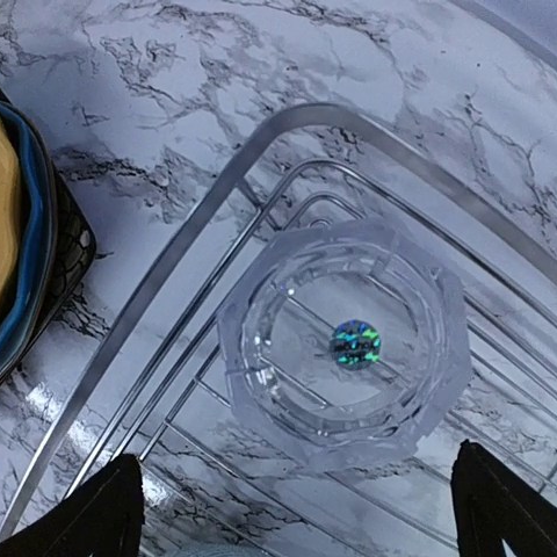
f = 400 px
> Along the gripper's pointing direction, would the blue plate @ (9, 341) lie beyond a 10cm advance?
no
> Which way is the blue plate @ (9, 341) from the fingertips, left or right, and how far (centimetres)? Round it. Leave out the unit. Count right as positive.
-15
